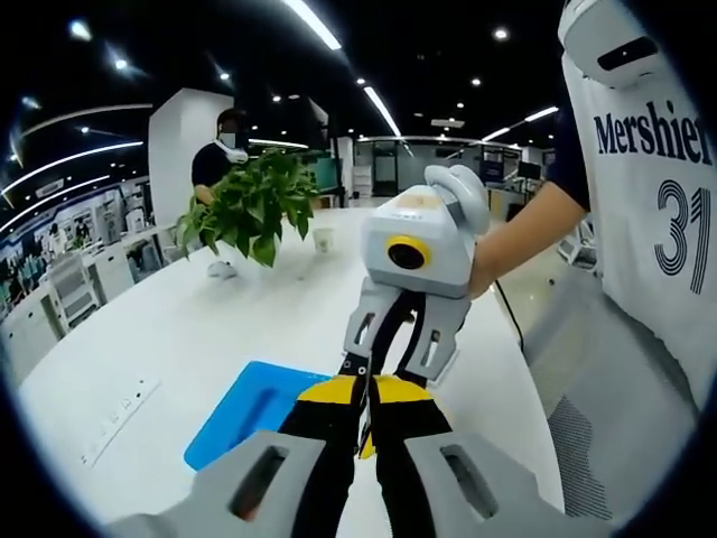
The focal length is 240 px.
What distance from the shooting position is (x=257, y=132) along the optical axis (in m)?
4.168

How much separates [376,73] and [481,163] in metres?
3.368

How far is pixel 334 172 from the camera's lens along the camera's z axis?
1688 mm

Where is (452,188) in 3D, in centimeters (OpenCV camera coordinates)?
(5.9, -5.3, 14.0)

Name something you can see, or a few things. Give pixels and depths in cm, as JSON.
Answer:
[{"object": "potted plant", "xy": [247, 207], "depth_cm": 44.8}]

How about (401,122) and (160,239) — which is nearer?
(160,239)

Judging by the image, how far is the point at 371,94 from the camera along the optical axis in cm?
325.9

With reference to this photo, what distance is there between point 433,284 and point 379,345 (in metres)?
0.059

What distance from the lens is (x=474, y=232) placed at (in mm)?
145

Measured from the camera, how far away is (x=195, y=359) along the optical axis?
0.321 m

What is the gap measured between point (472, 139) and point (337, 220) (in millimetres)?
5617

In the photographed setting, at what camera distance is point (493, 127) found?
14.085 ft

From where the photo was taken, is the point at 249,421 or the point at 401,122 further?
the point at 401,122

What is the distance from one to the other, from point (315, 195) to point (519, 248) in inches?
19.56

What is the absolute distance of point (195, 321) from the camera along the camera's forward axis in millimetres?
428

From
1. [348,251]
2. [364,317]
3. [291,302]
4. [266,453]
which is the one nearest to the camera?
[266,453]

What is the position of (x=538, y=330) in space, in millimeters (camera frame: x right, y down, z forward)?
(290, 98, 300)

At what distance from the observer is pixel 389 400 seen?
0.085 m
